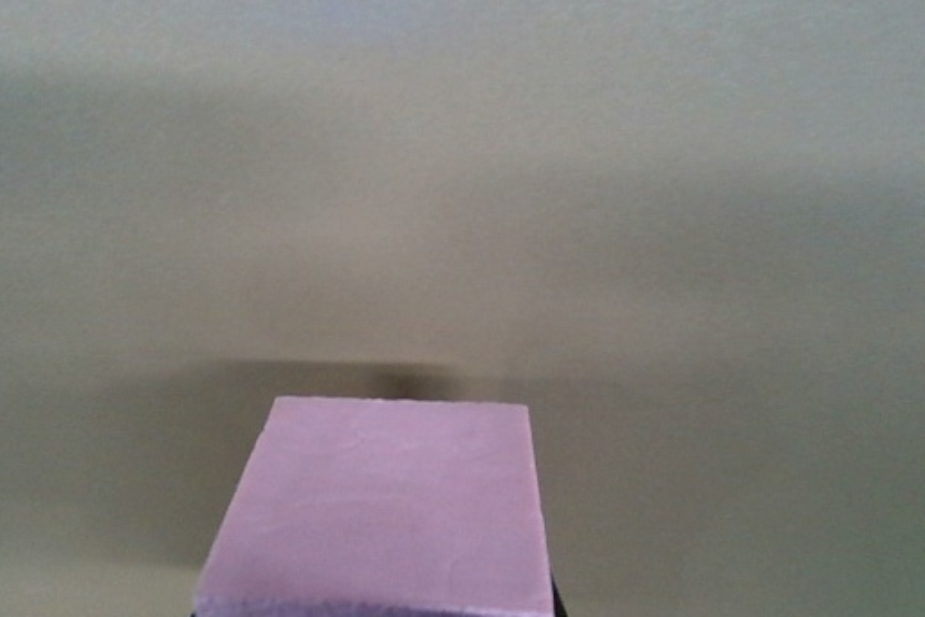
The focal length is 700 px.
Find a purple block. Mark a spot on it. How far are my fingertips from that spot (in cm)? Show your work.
Where the fingertips would meet: at (391, 611), depth ≈ 16.4 cm
Purple block: at (375, 599), depth ≈ 11.0 cm
Forward = object depth − fingertip depth = 11.0 − 16.4 = -5.4 cm
Right of the fingertips ≈ 0.1 cm
Down from the fingertips ≈ -2.2 cm
Straight-line distance = √(forward² + right² + down²) = √((-5.4)² + 0.1² + (-2.2)²) = 5.8 cm
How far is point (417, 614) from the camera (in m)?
0.110
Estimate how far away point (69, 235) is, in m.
0.179
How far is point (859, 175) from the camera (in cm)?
17.5
